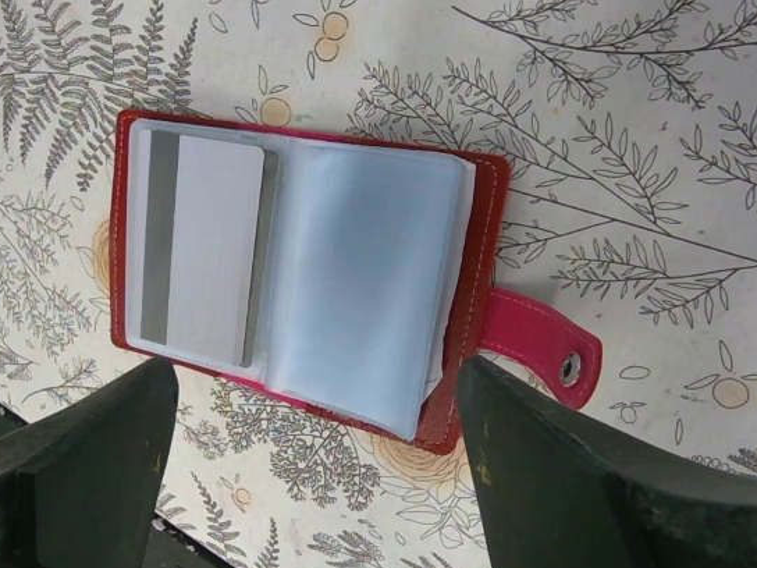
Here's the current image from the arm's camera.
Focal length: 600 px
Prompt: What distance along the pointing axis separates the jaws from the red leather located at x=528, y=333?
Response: Around 31 millimeters forward.

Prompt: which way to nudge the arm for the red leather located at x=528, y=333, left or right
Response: Right for the red leather located at x=528, y=333.

